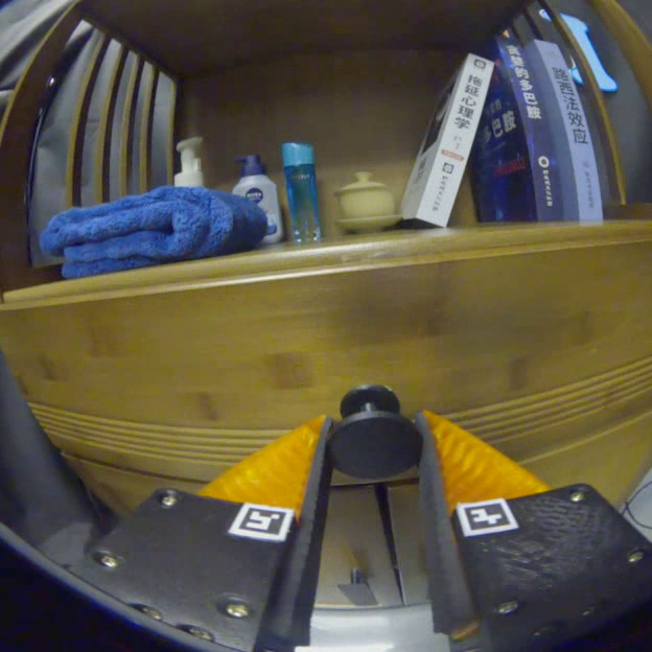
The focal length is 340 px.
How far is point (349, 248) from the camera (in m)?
0.150
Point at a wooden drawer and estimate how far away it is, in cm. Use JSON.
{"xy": [369, 338], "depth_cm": 15.0}
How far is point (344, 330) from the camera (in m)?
0.149
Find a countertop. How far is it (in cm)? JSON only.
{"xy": [535, 235], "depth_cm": 15.2}
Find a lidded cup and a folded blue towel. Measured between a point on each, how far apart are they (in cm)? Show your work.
Lidded cup: at (364, 204), depth ~ 38.0 cm
Folded blue towel: at (149, 229), depth ~ 19.6 cm
Difference across the image ~ 15.6 cm
Depth difference = 38.0 - 19.6 = 18.4 cm
Distance = sqrt(difference across the image**2 + depth difference**2) = sqrt(15.6**2 + 18.4**2) = 24.1 cm
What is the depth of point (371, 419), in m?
0.119
